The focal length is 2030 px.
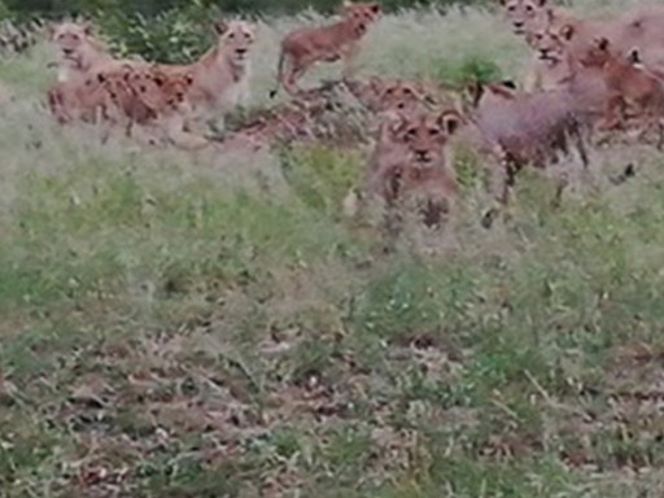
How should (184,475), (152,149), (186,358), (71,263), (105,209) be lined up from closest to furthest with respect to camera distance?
(184,475) < (186,358) < (71,263) < (105,209) < (152,149)

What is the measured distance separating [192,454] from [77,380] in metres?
0.94

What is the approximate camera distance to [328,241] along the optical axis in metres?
9.34

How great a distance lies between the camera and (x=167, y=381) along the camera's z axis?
6.82m

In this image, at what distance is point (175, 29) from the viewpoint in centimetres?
2220

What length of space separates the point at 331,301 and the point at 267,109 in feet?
27.1

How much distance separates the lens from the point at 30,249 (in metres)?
8.91

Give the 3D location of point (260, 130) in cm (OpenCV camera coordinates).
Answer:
(-54, -89, 1524)

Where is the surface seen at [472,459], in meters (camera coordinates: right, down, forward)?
(0.40, 0.60, 5.81)

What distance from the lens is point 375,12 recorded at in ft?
58.4

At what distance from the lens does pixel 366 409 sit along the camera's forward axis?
646cm

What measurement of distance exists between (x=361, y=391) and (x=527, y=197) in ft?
13.7

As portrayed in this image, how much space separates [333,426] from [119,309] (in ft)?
5.78

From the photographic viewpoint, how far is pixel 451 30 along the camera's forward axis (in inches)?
818

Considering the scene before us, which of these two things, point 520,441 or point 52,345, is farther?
point 52,345

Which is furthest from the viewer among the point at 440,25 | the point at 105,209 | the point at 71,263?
the point at 440,25

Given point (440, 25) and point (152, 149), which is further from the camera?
point (440, 25)

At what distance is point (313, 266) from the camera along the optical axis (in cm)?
864

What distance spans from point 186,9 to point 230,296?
17481 mm

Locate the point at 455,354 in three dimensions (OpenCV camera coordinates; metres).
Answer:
(0.43, 0.37, 7.12)

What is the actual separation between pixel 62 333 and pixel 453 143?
445cm

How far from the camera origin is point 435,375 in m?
6.81

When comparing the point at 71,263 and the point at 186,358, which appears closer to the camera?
the point at 186,358
